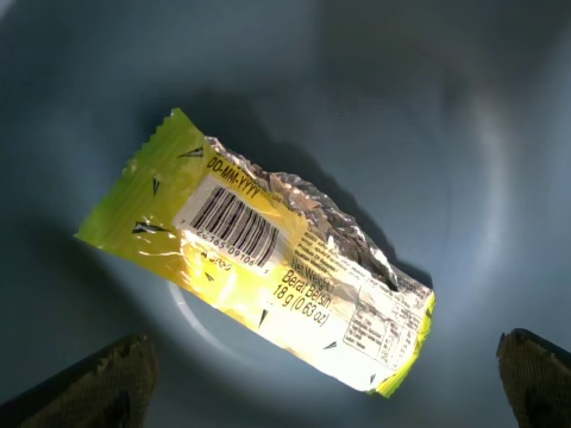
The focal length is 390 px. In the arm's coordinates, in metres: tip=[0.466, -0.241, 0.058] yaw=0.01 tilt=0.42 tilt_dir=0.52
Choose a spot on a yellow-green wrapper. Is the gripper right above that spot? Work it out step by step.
Yellow-green wrapper: pixel (259, 283)
Spot straight below the gripper: (288, 301)
Error right in the picture ≈ -0.009 m
Error up in the picture ≈ 0.007 m
Picture right, in the arm's axes = (cos(yaw), sin(yaw)) = (cos(0.01), sin(0.01)) = (1.000, 0.010)
Picture up, in the arm's axes = (-sin(yaw), cos(yaw)) = (-0.010, 1.000)
Move = error right × picture right + error up × picture up = -0.009 × (1.000, 0.010) + 0.007 × (-0.010, 1.000) = (-0.009, 0.007) m
Target = tip + move = (0.466, -0.241) + (-0.009, 0.007) = (0.457, -0.234) m
Distance to move = √((-0.009)² + 0.007²) = 0.011 m
Lined up (within 0.02 m)? 0.011 < 0.02, so yes
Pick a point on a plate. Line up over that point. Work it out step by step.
Plate: pixel (476, 142)
Spot straight below the gripper: (288, 301)
Error right in the picture ≈ 0.082 m
Error up in the picture ≈ 0.046 m
Picture right, in the arm's axes = (cos(yaw), sin(yaw)) = (cos(0.01), sin(0.01)) = (1.000, 0.010)
Picture up, in the arm's axes = (-sin(yaw), cos(yaw)) = (-0.010, 1.000)
Move = error right × picture right + error up × picture up = 0.082 × (1.000, 0.010) + 0.046 × (-0.010, 1.000) = (0.082, 0.047) m
Target = tip + move = (0.466, -0.241) + (0.082, 0.047) = (0.548, -0.194) m
Distance to move = √(0.082² + 0.047²) = 0.095 m
Lined up already (within 0.02 m)? 0.095 ≥ 0.02, so no
